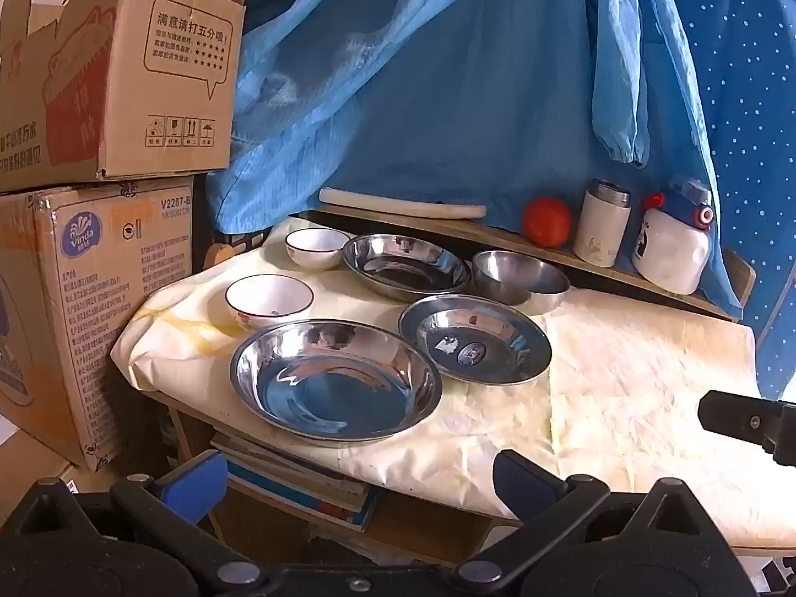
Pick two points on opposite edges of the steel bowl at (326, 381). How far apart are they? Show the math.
Actual size ~ 16.1 cm
Edge pixels: (231, 382), (441, 382)
Size in pixels = 441 - 231 = 210 px
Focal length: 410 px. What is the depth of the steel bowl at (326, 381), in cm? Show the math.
Distance from the camera = focal length * actual size / size in pixels = 410 * 16.1 / 210 = 31.4 cm
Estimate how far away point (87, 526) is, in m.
0.065
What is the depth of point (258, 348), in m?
0.339
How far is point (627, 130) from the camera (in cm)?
34.5
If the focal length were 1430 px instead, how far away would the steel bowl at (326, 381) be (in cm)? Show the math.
Distance from the camera = focal length * actual size / size in pixels = 1430 * 16.1 / 210 = 109.6 cm
